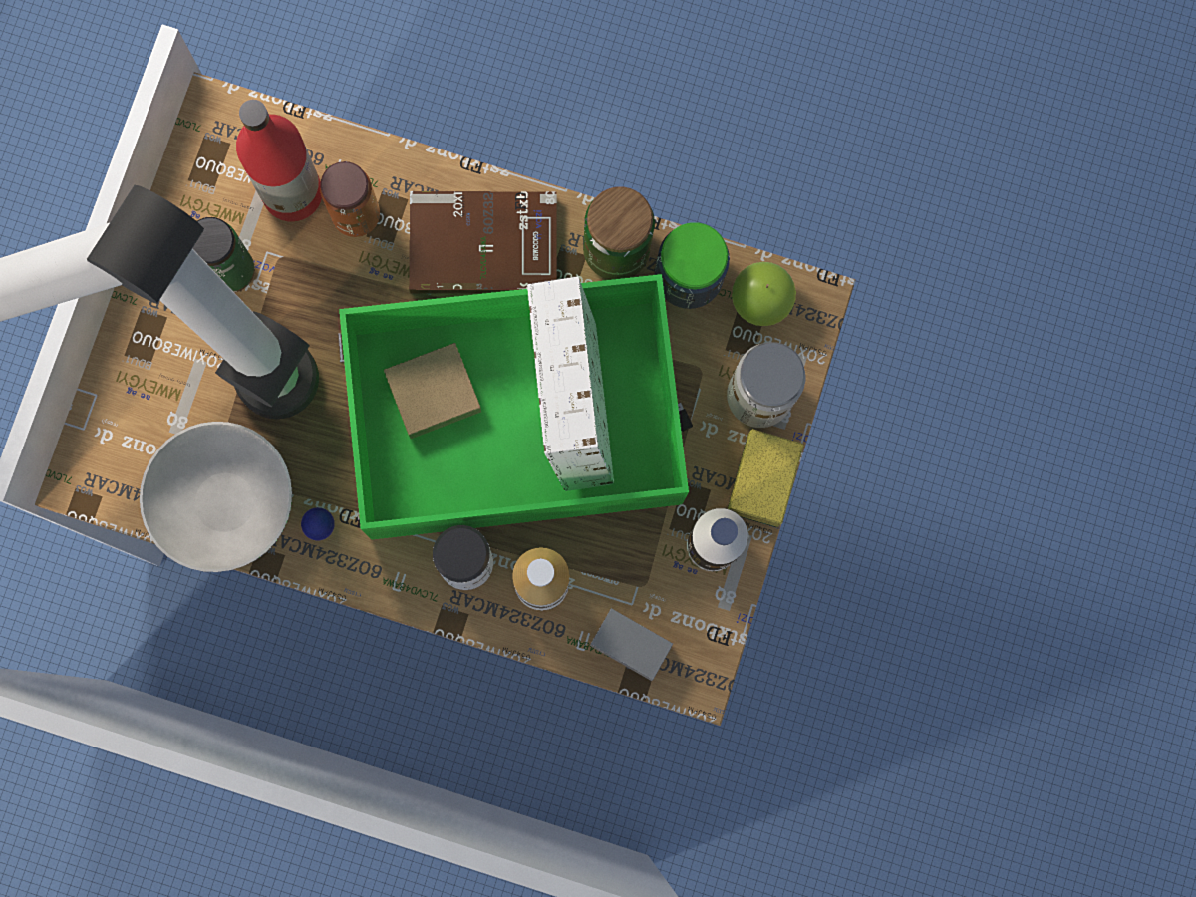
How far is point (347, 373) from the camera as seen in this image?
2157 mm

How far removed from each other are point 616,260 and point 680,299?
103 millimetres

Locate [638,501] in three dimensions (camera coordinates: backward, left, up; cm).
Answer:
(-218.1, -4.7, -6.3)

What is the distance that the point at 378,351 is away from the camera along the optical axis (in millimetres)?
2281

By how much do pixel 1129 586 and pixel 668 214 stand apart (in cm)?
96.5

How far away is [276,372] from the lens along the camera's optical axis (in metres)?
2.13

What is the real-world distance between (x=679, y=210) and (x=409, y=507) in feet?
3.34

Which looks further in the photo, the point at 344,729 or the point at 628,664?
the point at 344,729

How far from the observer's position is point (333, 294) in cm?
229.3

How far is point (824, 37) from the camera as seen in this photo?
123.23 inches

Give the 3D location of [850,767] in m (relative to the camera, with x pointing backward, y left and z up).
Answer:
(-2.947, -0.401, -0.507)

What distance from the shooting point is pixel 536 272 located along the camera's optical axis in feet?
7.48

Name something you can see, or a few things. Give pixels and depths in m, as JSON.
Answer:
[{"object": "block", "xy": [631, 644], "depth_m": 2.195}, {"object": "jar", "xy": [692, 265], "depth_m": 2.200}]

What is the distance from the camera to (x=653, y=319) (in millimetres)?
2294

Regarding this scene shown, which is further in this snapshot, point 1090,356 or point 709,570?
point 1090,356

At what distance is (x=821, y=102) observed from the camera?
3.11 m

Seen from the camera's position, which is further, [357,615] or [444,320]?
[357,615]

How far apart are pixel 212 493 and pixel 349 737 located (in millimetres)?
801
